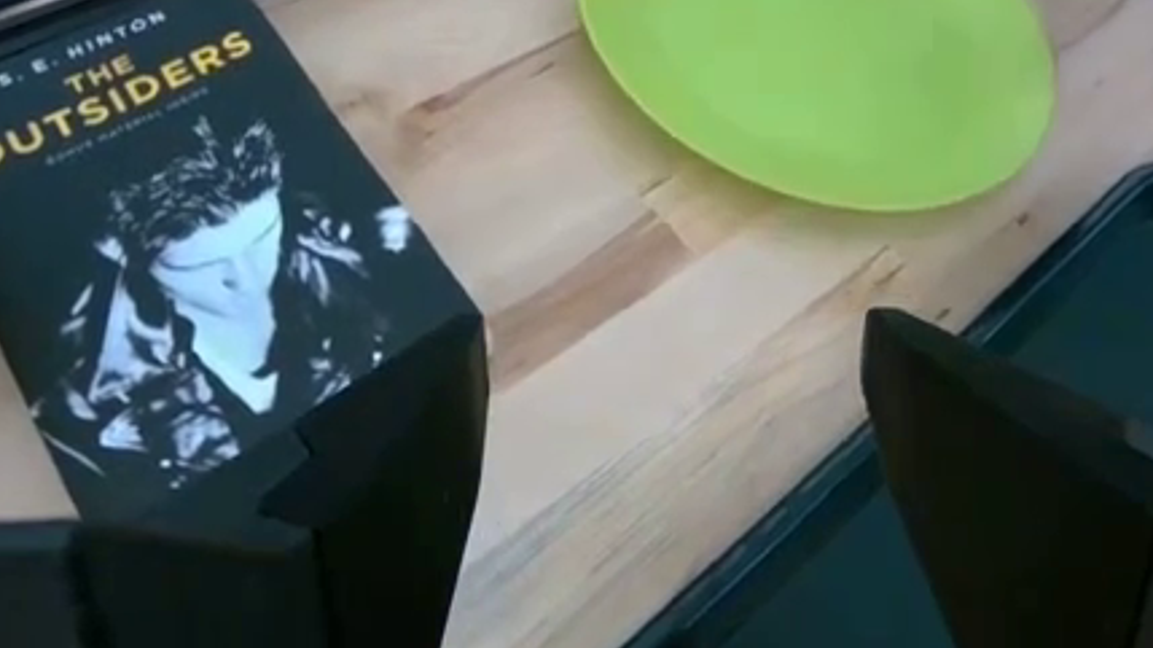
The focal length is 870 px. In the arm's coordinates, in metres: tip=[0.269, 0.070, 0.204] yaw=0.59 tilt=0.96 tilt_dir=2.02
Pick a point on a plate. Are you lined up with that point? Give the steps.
Plate: pixel (815, 28)
Where the gripper would land, going straight down: (497, 624)
Error right in the picture ≈ 0.150 m
Error up in the picture ≈ 0.293 m
Picture right, in the arm's axes = (cos(yaw), sin(yaw)) = (cos(0.59), sin(0.59)) = (0.831, 0.556)
Picture up, in the arm's axes = (-sin(yaw), cos(yaw)) = (-0.556, 0.831)
Move = error right * picture right + error up * picture up = 0.150 * (0.831, 0.556) + 0.293 * (-0.556, 0.831) = (-0.038, 0.327) m
Target = tip + move = (0.269, 0.070) + (-0.038, 0.327) = (0.231, 0.397) m
Distance to move = sqrt((-0.038)^2 + 0.327^2) = 0.329 m
Lined up (within 0.02 m)? 0.329 >= 0.02, so no
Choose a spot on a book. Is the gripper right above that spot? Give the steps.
Book: pixel (167, 232)
Where the gripper would land, going straight down: (497, 624)
Error right in the picture ≈ -0.136 m
Error up in the picture ≈ 0.130 m
Picture right, in the arm's axes = (cos(yaw), sin(yaw)) = (cos(0.59), sin(0.59)) = (0.831, 0.556)
Picture up, in the arm's axes = (-sin(yaw), cos(yaw)) = (-0.556, 0.831)
Move = error right * picture right + error up * picture up = -0.136 * (0.831, 0.556) + 0.130 * (-0.556, 0.831) = (-0.185, 0.032) m
Target = tip + move = (0.269, 0.070) + (-0.185, 0.032) = (0.084, 0.102) m
Distance to move = sqrt((-0.185)^2 + 0.032^2) = 0.188 m
Lined up (within 0.02 m)? 0.188 >= 0.02, so no
